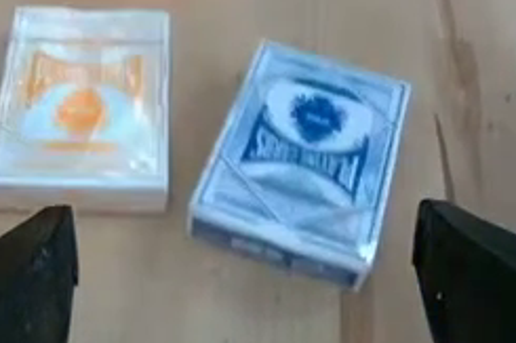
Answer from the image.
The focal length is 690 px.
Do you know how wide the blue card pack seen at (304, 152) is, in millimetres? 65
How far does the camera sit from the blue card pack seen at (304, 152), in millimetres? 259
Tell me how far into the scene the orange card pack seen at (76, 104) sits, measured from the camera. (in millimetres) 267
